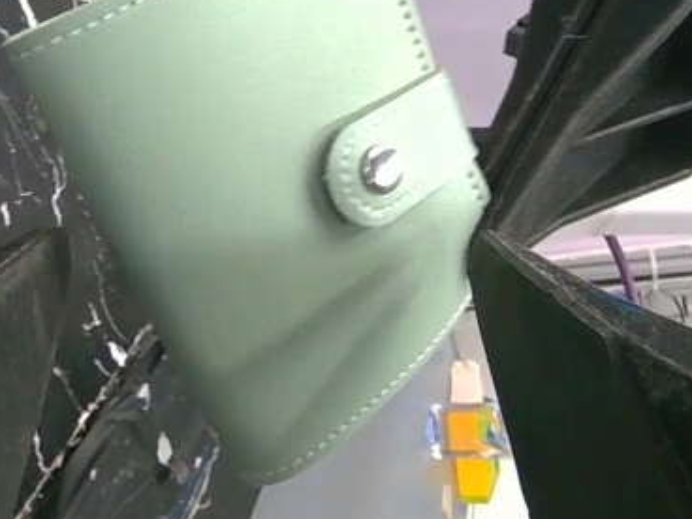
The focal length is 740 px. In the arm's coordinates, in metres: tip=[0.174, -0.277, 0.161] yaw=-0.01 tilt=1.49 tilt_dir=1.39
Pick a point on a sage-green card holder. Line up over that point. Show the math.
Sage-green card holder: at (256, 121)
Spot straight below the gripper: (268, 250)
Gap right in the image ≈ -0.025 m
Gap up in the image ≈ 0.015 m
Image right, in the arm's axes = (cos(yaw), sin(yaw)) = (cos(-0.01), sin(-0.01)) = (1.000, -0.010)
Image up, in the arm's axes = (-sin(yaw), cos(yaw)) = (0.010, 1.000)
Move = gap right · image right + gap up · image up = -0.025 · (1.000, -0.010) + 0.015 · (0.010, 1.000) = (-0.025, 0.015) m
Target = tip + move = (0.174, -0.277) + (-0.025, 0.015) = (0.149, -0.262) m
Length of the move = √((-0.025)² + 0.015²) = 0.029 m
Already lined up (within 0.02 m)? 0.029 ≥ 0.02, so no
